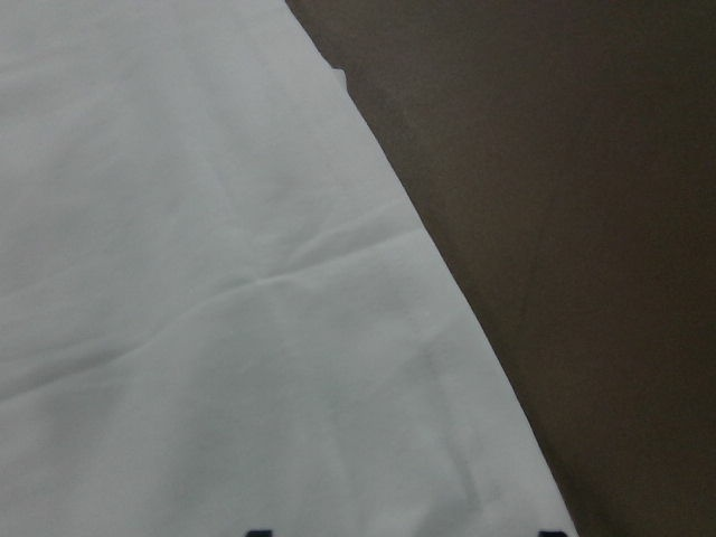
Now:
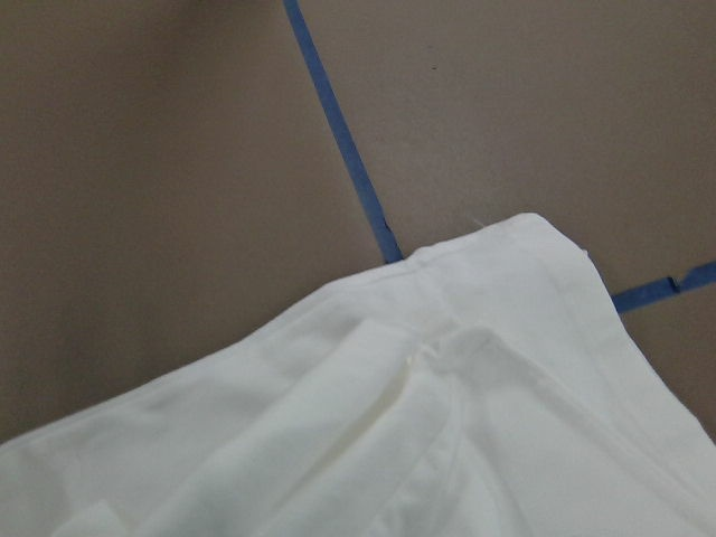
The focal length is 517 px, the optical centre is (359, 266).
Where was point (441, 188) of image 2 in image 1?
out of view
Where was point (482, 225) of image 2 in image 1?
out of view
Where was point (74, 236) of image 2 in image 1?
out of view
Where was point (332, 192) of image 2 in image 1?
out of view
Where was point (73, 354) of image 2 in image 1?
out of view
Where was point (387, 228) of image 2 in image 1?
out of view
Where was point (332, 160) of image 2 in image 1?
out of view
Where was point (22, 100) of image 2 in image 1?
out of view
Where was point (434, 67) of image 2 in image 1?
out of view
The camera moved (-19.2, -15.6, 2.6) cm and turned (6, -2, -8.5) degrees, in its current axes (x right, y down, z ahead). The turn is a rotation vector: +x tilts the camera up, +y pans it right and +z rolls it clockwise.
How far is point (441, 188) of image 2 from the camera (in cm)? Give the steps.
Match in image 1: out of view, so can't triangulate
Depth by eye: about 29.6 cm
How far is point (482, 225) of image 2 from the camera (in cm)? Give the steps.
Match in image 1: out of view, so can't triangulate
Depth by eye: about 28.3 cm
